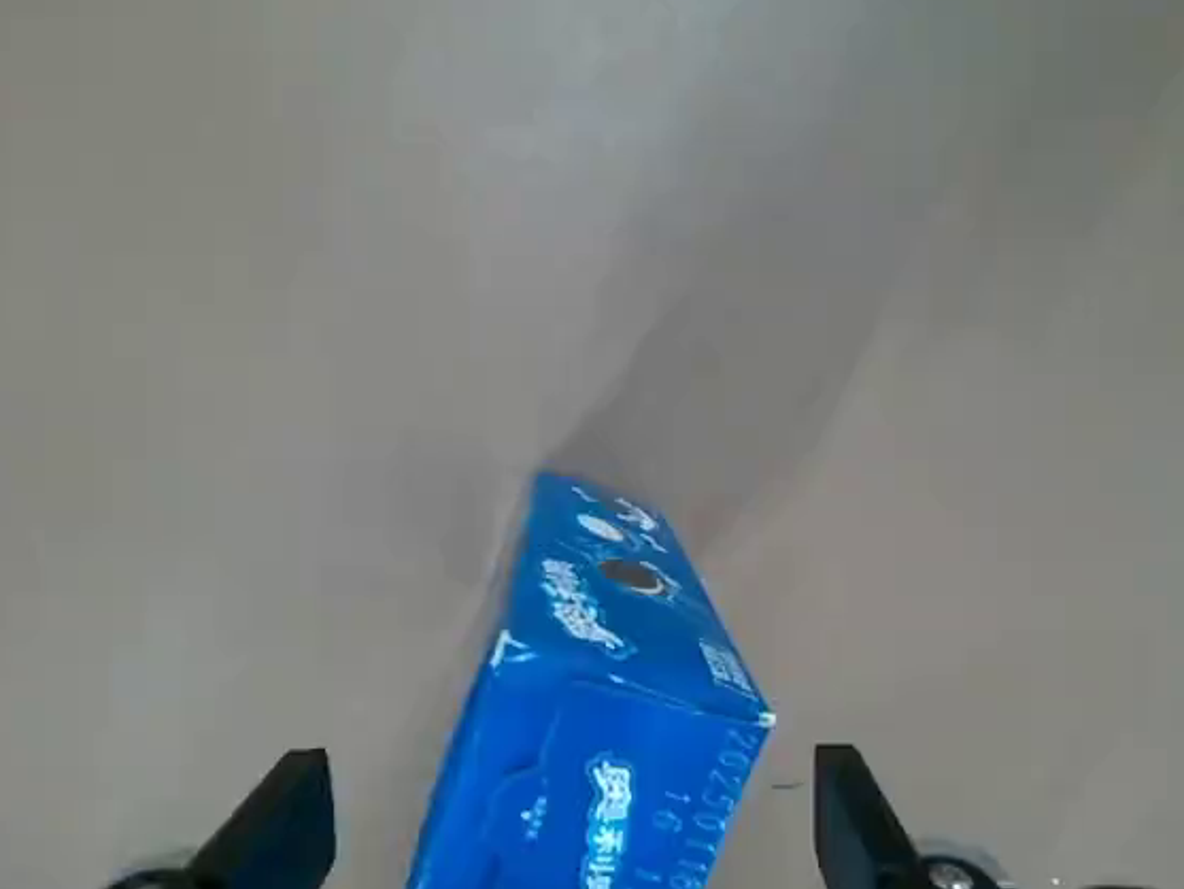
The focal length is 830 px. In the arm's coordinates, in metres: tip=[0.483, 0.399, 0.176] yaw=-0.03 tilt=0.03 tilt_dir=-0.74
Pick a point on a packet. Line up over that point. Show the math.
Packet: at (602, 732)
Spot straight below the gripper: (580, 751)
Gap right in the picture: about 0.004 m
Gap up in the picture: about 0.009 m
Picture right, in the arm's axes = (cos(yaw), sin(yaw)) = (cos(-0.03), sin(-0.03)) = (1.000, -0.030)
Picture up, in the arm's axes = (-sin(yaw), cos(yaw)) = (0.030, 1.000)
Move = gap right * picture right + gap up * picture up = 0.004 * (1.000, -0.030) + 0.009 * (0.030, 1.000) = (0.004, 0.009) m
Target = tip + move = (0.483, 0.399) + (0.004, 0.009) = (0.487, 0.408) m
Length of the move = sqrt(0.004^2 + 0.009^2) = 0.010 m
Already lined up (within 0.02 m)? 0.010 < 0.02, so yes
